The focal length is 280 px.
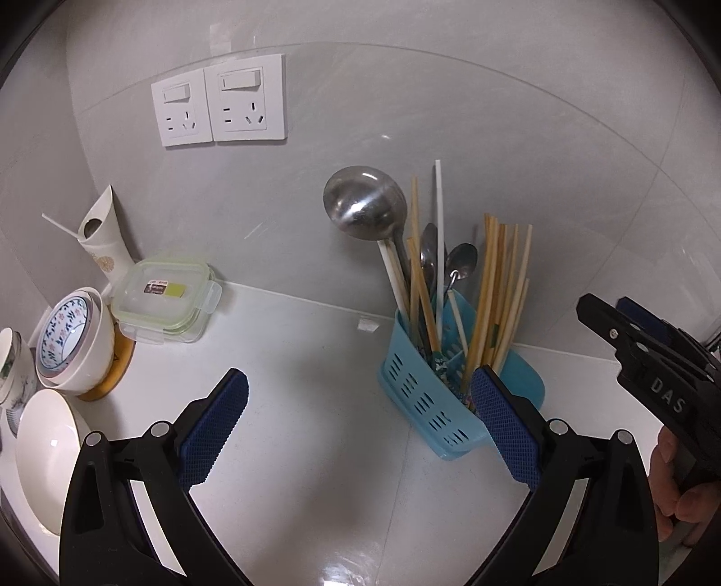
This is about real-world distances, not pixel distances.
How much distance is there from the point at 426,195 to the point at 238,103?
0.205m

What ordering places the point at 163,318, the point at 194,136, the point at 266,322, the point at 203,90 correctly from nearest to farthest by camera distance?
1. the point at 203,90
2. the point at 194,136
3. the point at 163,318
4. the point at 266,322

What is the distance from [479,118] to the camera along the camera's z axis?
0.586 ft

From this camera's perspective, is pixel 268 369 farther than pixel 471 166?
Yes

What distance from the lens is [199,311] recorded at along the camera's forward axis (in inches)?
12.95

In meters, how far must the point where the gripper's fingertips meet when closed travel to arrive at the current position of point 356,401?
0.215

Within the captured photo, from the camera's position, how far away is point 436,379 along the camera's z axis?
21.6 centimetres

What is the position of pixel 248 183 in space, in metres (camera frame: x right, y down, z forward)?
(-0.123, -0.127, 0.276)

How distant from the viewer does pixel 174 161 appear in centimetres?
26.1

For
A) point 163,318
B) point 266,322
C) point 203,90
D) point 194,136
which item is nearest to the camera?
point 203,90

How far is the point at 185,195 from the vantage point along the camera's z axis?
0.302 meters

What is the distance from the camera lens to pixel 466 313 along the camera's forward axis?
0.871 feet

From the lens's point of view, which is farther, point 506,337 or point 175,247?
point 175,247

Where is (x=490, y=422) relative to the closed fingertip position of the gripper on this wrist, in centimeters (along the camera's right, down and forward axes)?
(5.0, 1.3, -4.2)

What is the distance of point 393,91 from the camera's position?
180 mm

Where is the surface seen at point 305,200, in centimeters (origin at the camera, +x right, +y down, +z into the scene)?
(-5.6, -10.3, 28.2)

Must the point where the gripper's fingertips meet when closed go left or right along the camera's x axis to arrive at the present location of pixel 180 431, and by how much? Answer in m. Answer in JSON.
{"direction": "left", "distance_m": 0.054}

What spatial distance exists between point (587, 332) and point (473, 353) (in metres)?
0.287

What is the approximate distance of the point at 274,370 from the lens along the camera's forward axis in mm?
341

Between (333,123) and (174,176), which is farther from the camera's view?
(174,176)

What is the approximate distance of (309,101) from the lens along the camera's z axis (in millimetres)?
198

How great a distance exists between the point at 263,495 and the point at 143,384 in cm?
23.4

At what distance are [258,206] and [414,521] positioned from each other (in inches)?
15.94

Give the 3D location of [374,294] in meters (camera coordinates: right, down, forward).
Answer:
(0.023, -0.003, 0.374)

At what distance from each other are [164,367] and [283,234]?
0.259m

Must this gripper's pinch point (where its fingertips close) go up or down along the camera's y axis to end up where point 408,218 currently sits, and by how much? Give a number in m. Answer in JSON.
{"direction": "up", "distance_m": 0.097}

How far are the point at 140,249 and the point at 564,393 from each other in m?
0.801
